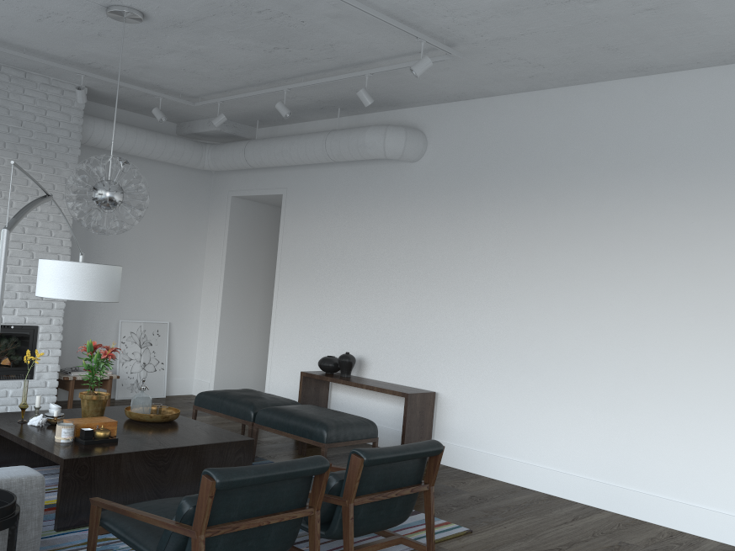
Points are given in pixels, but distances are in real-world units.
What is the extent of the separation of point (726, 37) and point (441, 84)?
2.25 metres

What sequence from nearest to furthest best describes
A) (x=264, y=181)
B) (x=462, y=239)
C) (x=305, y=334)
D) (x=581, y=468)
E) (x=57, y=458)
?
1. (x=57, y=458)
2. (x=581, y=468)
3. (x=462, y=239)
4. (x=305, y=334)
5. (x=264, y=181)

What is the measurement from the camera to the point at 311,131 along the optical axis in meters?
8.03

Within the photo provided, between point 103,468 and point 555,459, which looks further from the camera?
point 555,459

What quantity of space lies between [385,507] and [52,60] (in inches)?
197

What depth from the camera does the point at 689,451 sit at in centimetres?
515

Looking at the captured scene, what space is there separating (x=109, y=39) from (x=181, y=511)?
4.13m

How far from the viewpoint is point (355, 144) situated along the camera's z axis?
6.95 meters

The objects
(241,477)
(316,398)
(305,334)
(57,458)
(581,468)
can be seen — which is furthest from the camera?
(305,334)

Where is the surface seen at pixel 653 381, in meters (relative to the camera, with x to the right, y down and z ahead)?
(2.04, 0.76, 5.35)

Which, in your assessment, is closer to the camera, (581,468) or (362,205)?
(581,468)

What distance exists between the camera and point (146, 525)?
3382mm

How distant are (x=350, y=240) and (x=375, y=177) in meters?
0.68

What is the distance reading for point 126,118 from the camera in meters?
8.31

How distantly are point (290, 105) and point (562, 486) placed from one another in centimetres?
434

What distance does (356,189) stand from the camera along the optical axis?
7501 millimetres

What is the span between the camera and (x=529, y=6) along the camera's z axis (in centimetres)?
446

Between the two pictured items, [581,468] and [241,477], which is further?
[581,468]

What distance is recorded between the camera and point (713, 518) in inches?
197

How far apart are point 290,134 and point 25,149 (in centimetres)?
272

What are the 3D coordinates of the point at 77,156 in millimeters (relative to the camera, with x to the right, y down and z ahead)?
(-2850, -1168, 7316)

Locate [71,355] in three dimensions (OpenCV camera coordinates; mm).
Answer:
(-3177, 858, 7972)

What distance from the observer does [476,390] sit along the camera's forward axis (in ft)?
20.8
